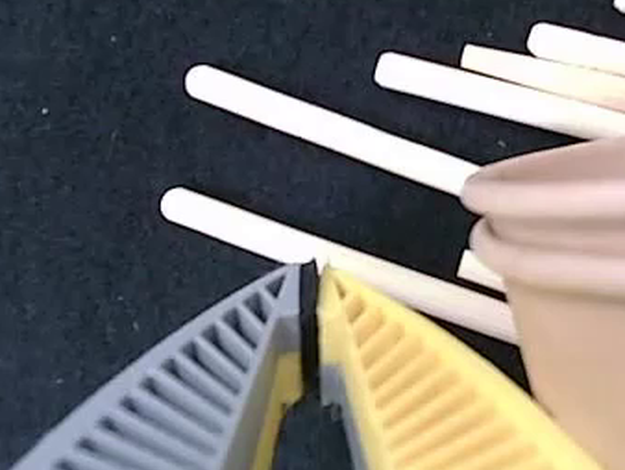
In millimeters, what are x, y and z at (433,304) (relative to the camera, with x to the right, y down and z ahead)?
(19, 11, 134)

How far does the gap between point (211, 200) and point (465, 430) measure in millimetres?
61

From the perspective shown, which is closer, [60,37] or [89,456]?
[89,456]

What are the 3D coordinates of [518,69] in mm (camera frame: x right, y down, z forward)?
(33, -26, 130)

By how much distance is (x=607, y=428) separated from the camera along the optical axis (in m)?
0.09

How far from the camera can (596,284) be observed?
8.7cm

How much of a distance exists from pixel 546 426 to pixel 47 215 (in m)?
0.09

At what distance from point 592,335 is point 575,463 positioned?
0.01 metres

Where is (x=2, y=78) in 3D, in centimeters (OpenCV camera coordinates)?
(-5.3, -2.7, 14.5)

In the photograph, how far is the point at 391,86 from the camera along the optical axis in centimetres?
13.5

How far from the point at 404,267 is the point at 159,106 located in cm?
4.9

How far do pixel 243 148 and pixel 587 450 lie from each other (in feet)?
0.24

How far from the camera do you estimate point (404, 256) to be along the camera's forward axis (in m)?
0.14

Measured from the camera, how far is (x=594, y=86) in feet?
0.42

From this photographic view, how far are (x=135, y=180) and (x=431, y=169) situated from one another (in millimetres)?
49

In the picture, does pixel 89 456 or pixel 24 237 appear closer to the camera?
pixel 89 456

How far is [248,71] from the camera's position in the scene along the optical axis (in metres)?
0.14

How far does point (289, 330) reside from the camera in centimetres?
11.5

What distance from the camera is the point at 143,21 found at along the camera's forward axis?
0.14 m

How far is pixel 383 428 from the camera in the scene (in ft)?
0.32

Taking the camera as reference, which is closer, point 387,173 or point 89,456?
point 89,456
